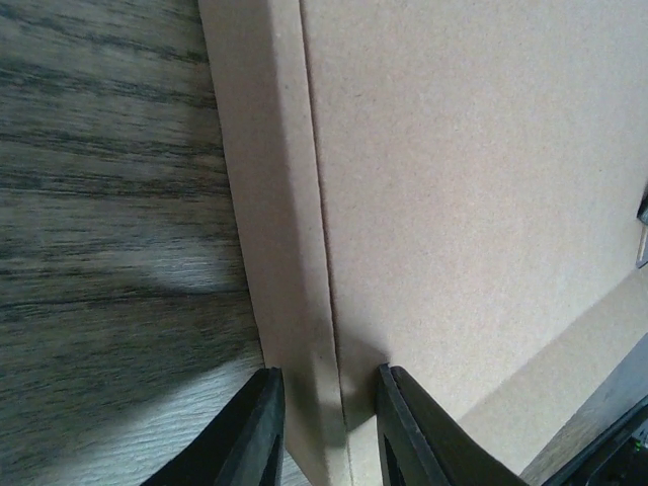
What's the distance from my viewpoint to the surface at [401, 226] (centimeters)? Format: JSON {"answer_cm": 8.5}
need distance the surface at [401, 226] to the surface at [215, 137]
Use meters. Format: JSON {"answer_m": 0.046}
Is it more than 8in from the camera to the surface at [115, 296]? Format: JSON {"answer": false}
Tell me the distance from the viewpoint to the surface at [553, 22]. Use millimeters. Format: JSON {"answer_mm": 104}
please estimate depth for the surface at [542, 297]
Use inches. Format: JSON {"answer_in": 5.2}
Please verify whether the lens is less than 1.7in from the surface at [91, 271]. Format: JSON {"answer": false}
